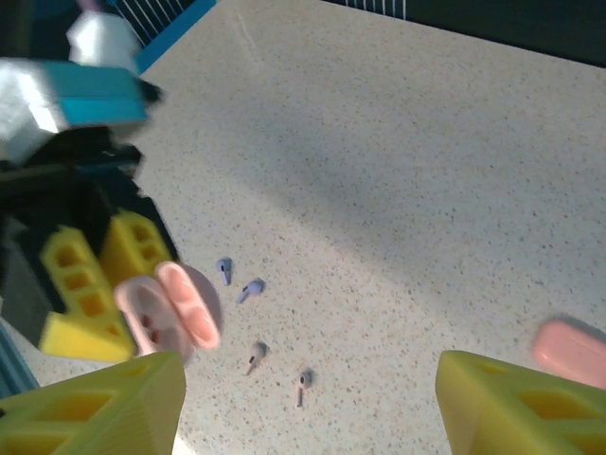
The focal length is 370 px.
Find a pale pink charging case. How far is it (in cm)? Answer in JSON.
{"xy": [169, 318], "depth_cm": 17.7}
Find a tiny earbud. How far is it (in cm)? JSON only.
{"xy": [256, 286], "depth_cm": 41.5}
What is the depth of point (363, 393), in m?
0.348
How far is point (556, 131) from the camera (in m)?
0.417
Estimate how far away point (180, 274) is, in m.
0.178
